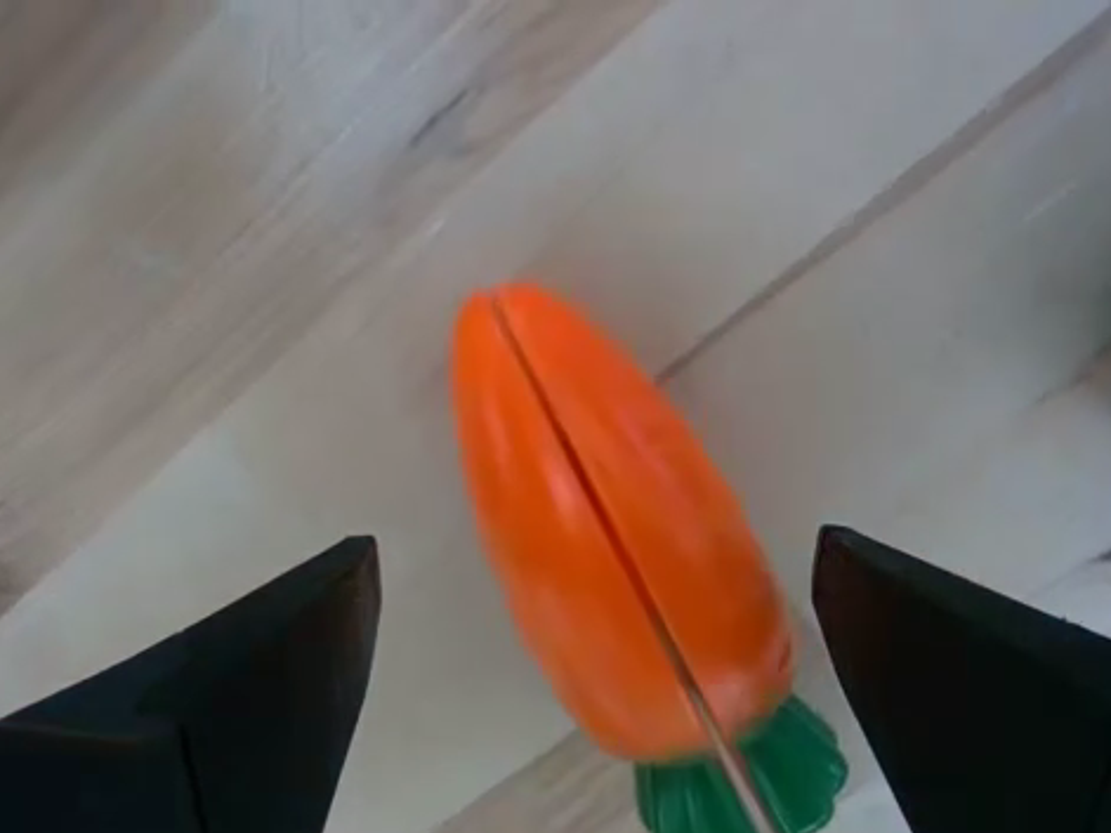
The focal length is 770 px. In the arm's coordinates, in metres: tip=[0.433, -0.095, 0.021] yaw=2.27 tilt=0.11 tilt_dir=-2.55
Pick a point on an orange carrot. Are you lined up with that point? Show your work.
Orange carrot: at (609, 543)
Spot straight below the gripper: (592, 566)
Gap right in the image ≈ 0.001 m
Gap up in the image ≈ 0.008 m
Image right, in the arm's axes = (cos(yaw), sin(yaw)) = (cos(2.27), sin(2.27)) = (-0.644, 0.765)
Image up, in the arm's axes = (-sin(yaw), cos(yaw)) = (-0.765, -0.644)
Move = gap right × image right + gap up × image up = 0.001 × (-0.644, 0.765) + 0.008 × (-0.765, -0.644) = (-0.007, -0.004) m
Goal = tip + move = (0.433, -0.095) + (-0.007, -0.004) = (0.426, -0.099) m
Distance to move = √((-0.007)² + (-0.004)²) = 0.008 m
Lined up (within 0.02 m)? 0.008 < 0.02, so yes
